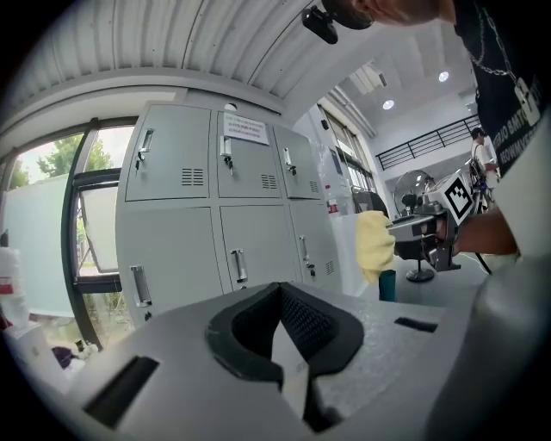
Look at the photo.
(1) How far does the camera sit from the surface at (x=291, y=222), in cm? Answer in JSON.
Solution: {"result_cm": 56.0}
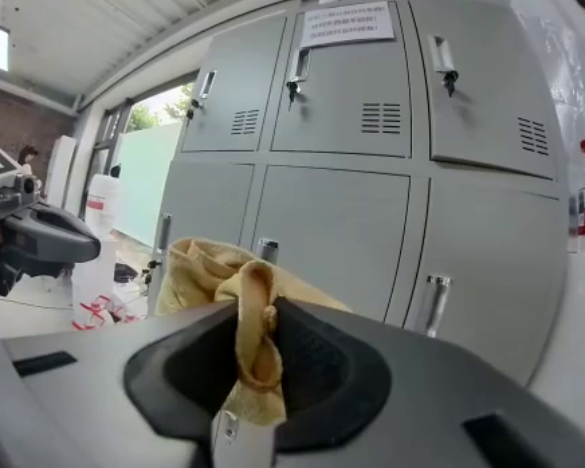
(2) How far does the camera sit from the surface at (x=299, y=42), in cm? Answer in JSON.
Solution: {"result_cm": 36.3}
